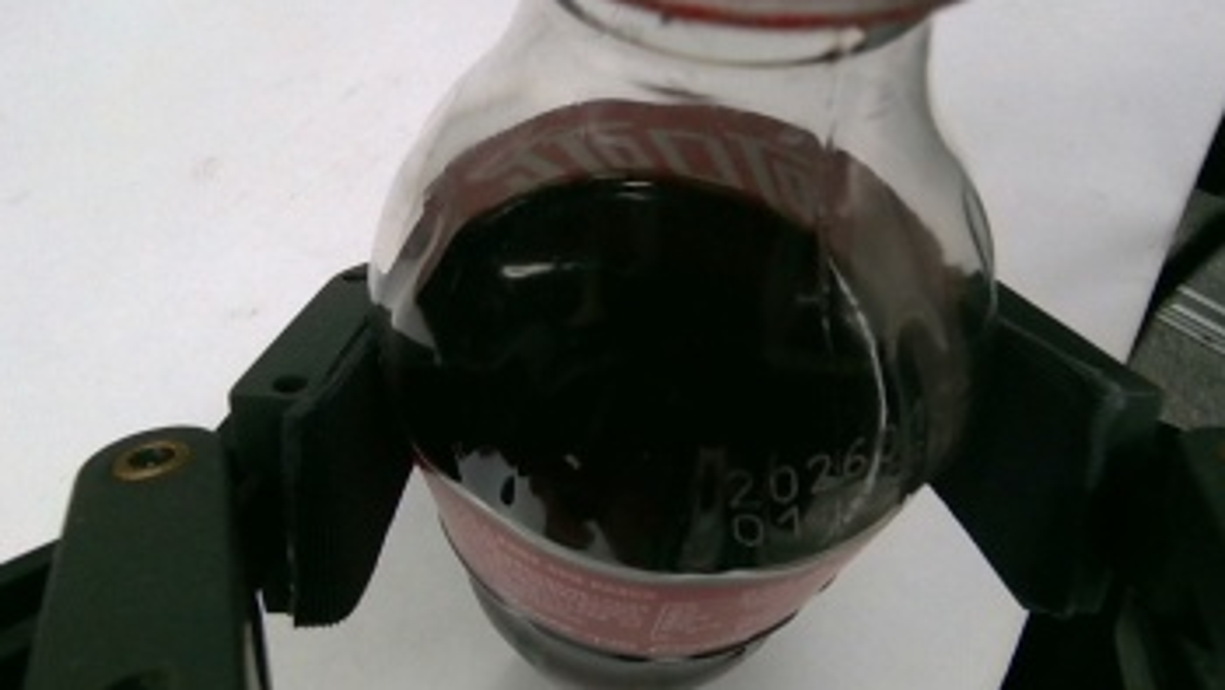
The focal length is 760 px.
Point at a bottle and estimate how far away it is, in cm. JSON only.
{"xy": [680, 264], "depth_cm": 6.4}
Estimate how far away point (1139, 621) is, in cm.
7.1
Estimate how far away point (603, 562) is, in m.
0.072
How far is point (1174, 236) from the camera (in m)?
0.274
